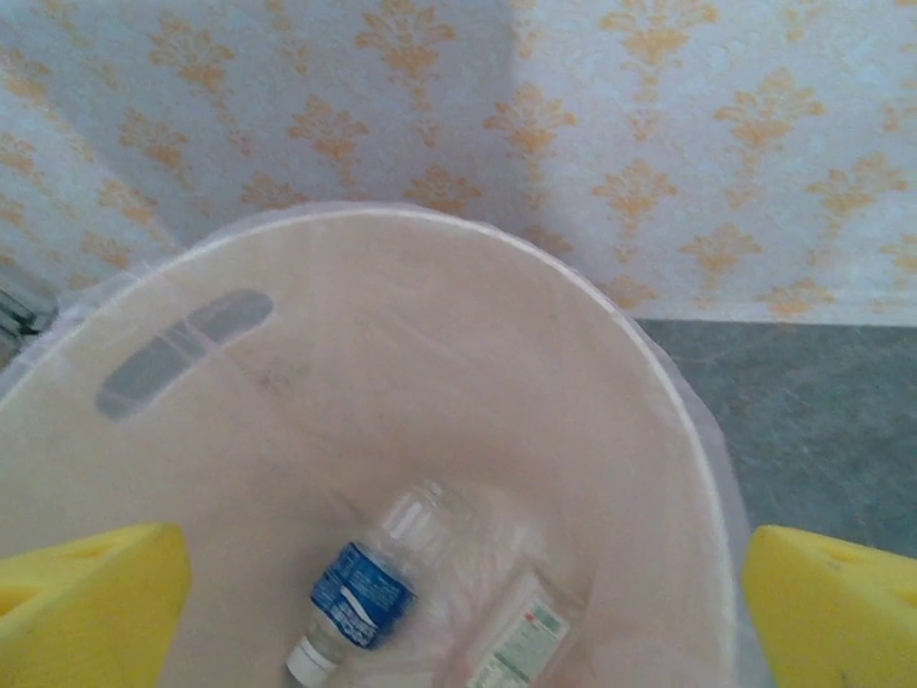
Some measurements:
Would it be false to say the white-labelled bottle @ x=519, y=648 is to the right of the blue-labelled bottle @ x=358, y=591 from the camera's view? No
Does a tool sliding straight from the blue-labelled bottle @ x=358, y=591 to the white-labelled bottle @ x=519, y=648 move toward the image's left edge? No
